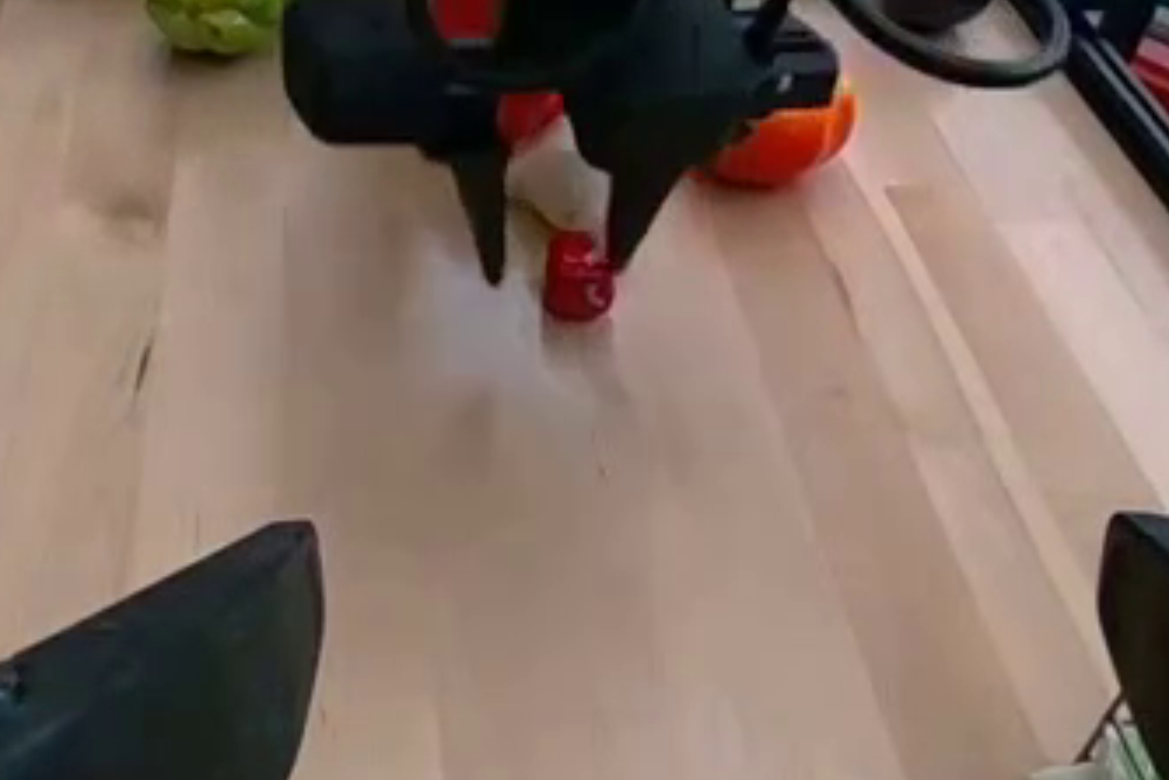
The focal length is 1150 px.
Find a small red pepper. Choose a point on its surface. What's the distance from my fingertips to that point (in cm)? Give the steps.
Where the fingertips would meet: pixel (704, 583), depth ≈ 10.9 cm
Small red pepper: pixel (579, 278), depth ≈ 45.8 cm
Ahead = object depth - fingertip depth = 45.8 - 10.9 = 34.9 cm
Right of the fingertips ≈ -1.6 cm
Down from the fingertips ≈ -6.3 cm
Distance = √(ahead² + right² + down²) = √(34.9² + (-1.6)² + (-6.3)²) = 35.5 cm
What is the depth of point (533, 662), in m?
0.36
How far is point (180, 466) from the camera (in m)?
0.40
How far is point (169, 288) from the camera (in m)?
0.45
